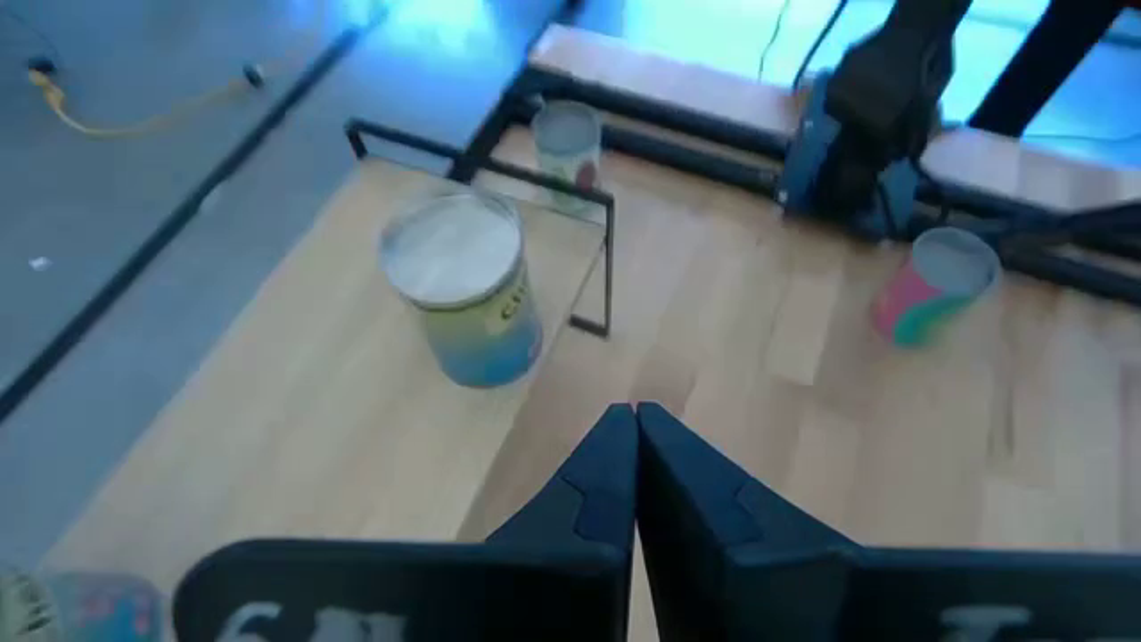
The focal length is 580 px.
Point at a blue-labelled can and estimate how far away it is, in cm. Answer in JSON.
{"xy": [453, 264], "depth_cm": 27.1}
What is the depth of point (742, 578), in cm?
5.3
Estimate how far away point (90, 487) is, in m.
1.314
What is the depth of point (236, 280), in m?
1.598
